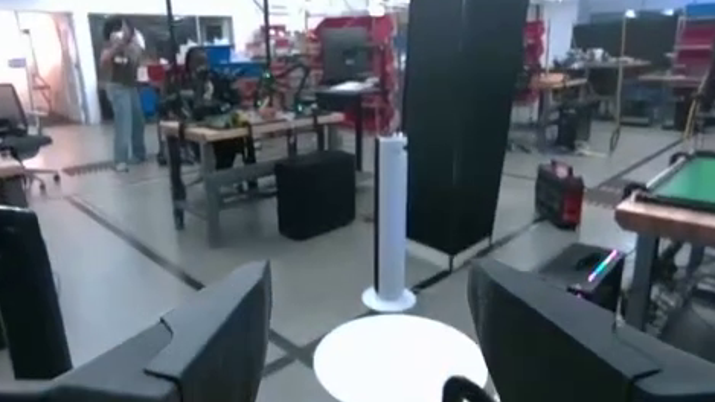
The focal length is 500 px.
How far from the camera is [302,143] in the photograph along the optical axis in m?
4.57

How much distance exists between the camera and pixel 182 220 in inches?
160.79

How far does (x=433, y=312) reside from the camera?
2789 millimetres

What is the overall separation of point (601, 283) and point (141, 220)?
369.2cm

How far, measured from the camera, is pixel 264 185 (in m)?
4.79

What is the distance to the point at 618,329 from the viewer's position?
0.241ft

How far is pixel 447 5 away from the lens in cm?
294.6

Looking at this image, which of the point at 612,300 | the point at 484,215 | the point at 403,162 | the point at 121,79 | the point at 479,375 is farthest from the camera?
the point at 121,79

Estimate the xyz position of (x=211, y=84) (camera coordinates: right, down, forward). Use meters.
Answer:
(-1.172, -0.931, 3.874)

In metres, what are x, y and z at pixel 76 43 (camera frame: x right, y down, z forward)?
(-3.425, -1.926, 5.794)

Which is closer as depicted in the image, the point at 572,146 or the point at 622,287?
the point at 622,287

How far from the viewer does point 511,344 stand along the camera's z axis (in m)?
0.09

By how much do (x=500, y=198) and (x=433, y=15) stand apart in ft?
7.02

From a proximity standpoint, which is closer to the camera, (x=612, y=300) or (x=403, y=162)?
(x=612, y=300)

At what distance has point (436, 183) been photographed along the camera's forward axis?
10.729ft

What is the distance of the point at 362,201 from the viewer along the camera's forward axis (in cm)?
458.3

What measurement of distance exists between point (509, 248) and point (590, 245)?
153.6cm

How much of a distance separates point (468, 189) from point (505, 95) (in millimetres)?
659

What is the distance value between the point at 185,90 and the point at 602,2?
172.82 inches

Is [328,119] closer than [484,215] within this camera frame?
No

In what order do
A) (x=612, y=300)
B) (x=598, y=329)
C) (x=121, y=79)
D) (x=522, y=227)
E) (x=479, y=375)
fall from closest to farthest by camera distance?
(x=598, y=329), (x=479, y=375), (x=612, y=300), (x=522, y=227), (x=121, y=79)

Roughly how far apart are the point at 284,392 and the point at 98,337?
3.571 ft

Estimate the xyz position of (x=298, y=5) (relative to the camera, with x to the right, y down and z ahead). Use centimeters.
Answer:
(-72.2, -236.2, 588.6)
